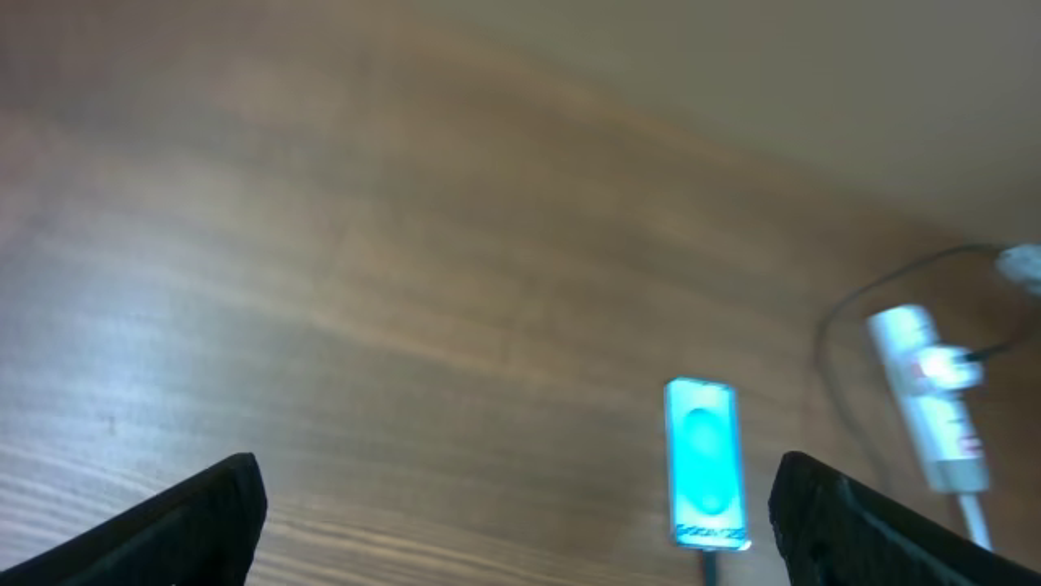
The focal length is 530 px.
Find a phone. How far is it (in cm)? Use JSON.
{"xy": [706, 482], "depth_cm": 46.7}
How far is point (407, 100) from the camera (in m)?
0.529
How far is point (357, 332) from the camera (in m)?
0.423
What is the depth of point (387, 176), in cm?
48.8
